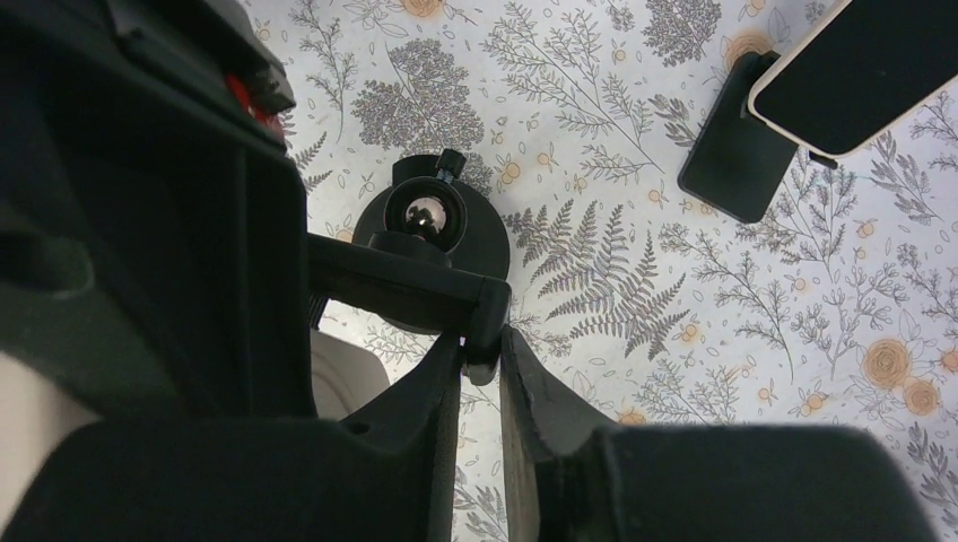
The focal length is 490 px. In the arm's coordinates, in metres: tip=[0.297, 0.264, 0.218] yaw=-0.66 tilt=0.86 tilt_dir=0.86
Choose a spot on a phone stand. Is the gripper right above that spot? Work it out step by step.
Phone stand: at (740, 157)
Where the gripper would land: (481, 336)
Offset right in the image ≈ 0.202 m
Offset up in the image ≈ 0.101 m
Image right, in the arm's axes = (cos(yaw), sin(yaw)) = (cos(-0.66), sin(-0.66)) = (0.790, -0.613)
Image up, in the arm's axes = (-sin(yaw), cos(yaw)) = (0.613, 0.790)
Move = offset right × image right + offset up × image up = 0.202 × (0.790, -0.613) + 0.101 × (0.613, 0.790) = (0.221, -0.044) m
New position = tip + move = (0.297, 0.264) + (0.221, -0.044) = (0.518, 0.220) m
Length of the move = √(0.221² + (-0.044)²) = 0.225 m
Lined up (within 0.02 m)? 0.225 ≥ 0.02, so no
